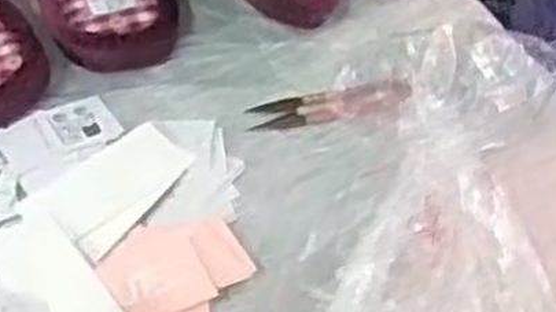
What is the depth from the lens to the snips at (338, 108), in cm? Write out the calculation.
Edge pixels: (248, 114), (409, 85)
Real span parallel to the image plane ≈ 9.8 cm
Span in the image = √((409 - 248)² + (114 - 85)²) = 164 px
Focal length ≈ 970 px
Depth = focal length × real span / span in the image = 970 × 9.8 / 164 = 58.0 cm
